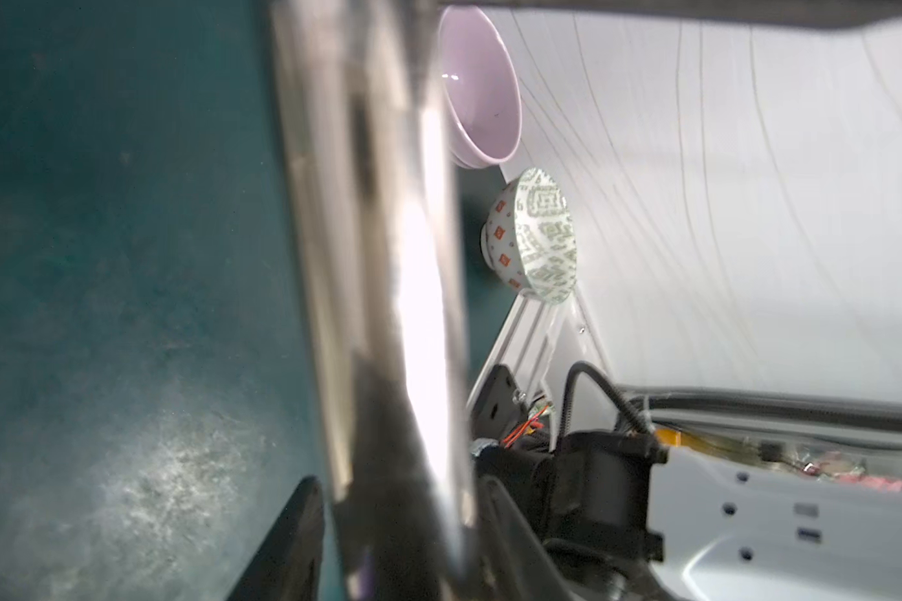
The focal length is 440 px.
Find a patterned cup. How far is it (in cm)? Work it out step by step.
Position in the image: (528, 242)
Opposite edges: (516, 178), (538, 298)
Span in the image = √((538 − 516)² + (298 − 178)²) = 122 px
Actual span ≈ 9.9 cm
Depth = focal length × actual span ÷ span in the image = 440 × 9.9 ÷ 122 = 35.7 cm
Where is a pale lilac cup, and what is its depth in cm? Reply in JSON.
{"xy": [490, 62], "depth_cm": 34.6}
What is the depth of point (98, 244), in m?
0.185
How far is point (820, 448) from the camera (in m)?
0.481
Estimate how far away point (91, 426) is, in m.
0.176
